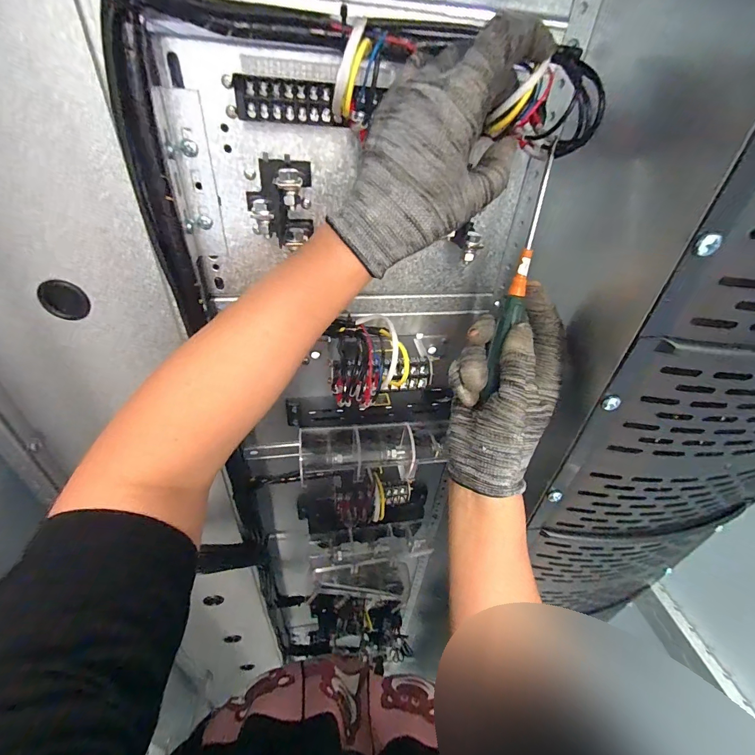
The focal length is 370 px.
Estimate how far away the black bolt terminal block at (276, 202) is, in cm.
27.7
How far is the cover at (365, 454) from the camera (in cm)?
38.1
